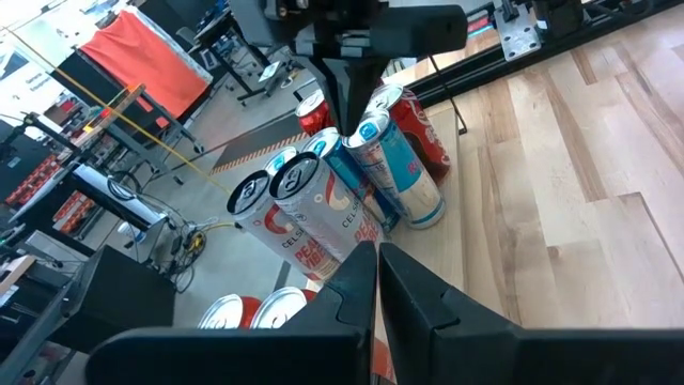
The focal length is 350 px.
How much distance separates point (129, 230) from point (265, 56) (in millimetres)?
2748

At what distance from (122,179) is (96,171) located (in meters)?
0.29

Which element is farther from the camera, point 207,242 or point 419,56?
point 207,242

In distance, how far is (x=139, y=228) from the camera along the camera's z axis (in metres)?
3.17

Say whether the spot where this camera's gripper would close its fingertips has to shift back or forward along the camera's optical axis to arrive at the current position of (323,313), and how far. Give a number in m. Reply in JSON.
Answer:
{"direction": "back", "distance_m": 0.048}

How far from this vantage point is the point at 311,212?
0.29 meters

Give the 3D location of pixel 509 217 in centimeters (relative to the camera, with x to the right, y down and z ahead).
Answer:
(18.4, 2.5, 38.6)

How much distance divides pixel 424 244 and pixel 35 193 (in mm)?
3110

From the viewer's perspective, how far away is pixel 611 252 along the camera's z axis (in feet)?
1.00

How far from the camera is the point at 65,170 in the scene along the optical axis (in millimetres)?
2595

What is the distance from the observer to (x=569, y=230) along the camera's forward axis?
0.34 m

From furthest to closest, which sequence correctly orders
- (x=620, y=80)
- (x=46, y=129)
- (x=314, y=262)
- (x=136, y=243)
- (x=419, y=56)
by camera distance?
(x=136, y=243), (x=46, y=129), (x=620, y=80), (x=314, y=262), (x=419, y=56)

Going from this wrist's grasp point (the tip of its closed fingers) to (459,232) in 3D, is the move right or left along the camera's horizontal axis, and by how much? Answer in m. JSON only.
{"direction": "right", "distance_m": 0.109}

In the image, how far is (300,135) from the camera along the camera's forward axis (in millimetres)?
2913

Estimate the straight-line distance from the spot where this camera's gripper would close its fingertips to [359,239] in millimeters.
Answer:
215

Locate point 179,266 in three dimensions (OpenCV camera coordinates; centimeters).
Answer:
(-130.0, 55.8, 269.9)

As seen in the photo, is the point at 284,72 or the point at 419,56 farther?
the point at 284,72

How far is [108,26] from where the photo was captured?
439.0 centimetres

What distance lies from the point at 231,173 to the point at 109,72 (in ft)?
8.52

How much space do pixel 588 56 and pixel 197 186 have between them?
3.67 m

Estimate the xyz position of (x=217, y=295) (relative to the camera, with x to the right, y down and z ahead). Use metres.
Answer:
(-0.802, 0.629, 2.170)

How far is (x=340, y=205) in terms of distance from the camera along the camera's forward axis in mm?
303

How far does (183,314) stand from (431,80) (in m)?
2.25

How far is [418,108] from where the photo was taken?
363 millimetres

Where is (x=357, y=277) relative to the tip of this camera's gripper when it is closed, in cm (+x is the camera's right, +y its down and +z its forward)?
(-0.7, -0.1, -3.2)

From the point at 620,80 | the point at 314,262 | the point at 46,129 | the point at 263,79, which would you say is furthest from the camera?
the point at 263,79

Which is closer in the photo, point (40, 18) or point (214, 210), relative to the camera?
point (214, 210)
